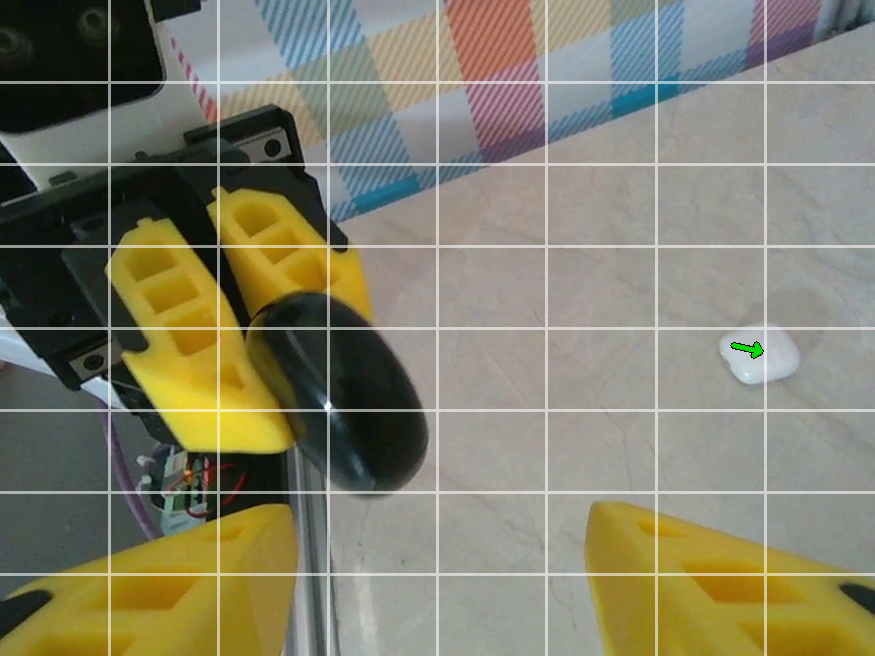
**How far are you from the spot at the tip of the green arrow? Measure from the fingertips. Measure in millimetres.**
369 millimeters

